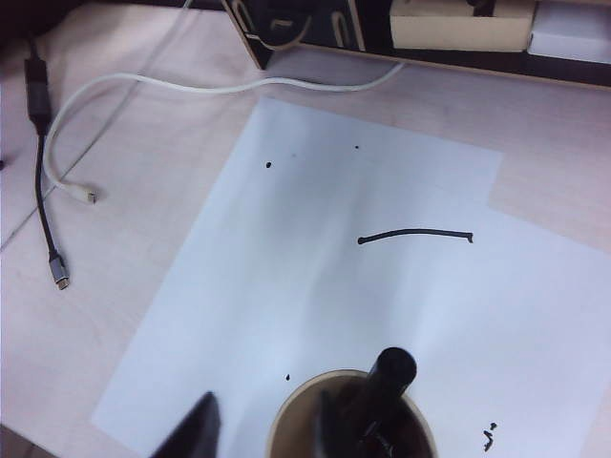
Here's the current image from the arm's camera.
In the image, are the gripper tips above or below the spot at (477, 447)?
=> above
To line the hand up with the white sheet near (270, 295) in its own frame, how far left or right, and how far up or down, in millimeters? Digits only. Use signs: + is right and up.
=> (-25, -131)
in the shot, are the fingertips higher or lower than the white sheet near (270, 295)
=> lower
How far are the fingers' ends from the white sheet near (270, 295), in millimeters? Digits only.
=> 230
